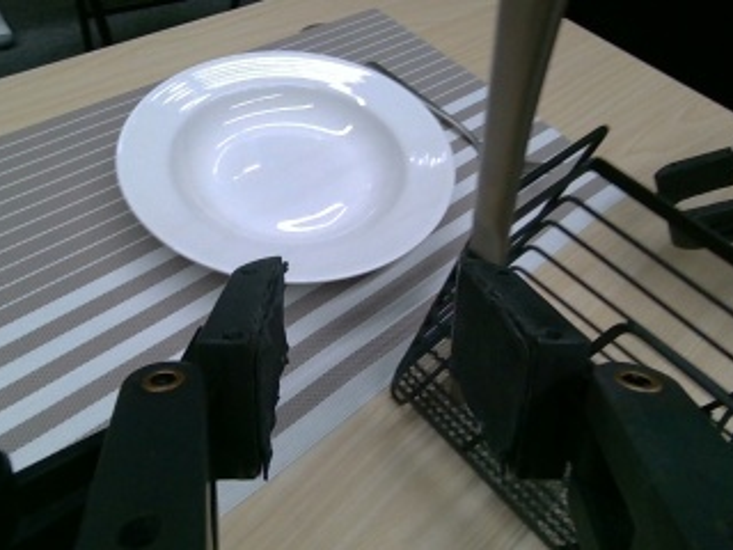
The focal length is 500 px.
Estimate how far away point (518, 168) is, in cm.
12.3
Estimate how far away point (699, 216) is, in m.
0.262
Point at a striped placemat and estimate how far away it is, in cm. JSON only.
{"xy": [44, 296], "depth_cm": 27.7}
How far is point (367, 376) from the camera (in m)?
0.268
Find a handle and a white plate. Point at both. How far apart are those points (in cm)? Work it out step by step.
Handle: pixel (500, 163), depth ≈ 12.2 cm
White plate: pixel (285, 154), depth ≈ 35.0 cm
Gap across the image ≈ 9.3 cm
Depth gap = 35.0 - 12.2 = 22.8 cm
Distance = sqrt(gap across the image^2 + depth gap^2) = sqrt(9.3^2 + 22.8^2) = 24.6 cm
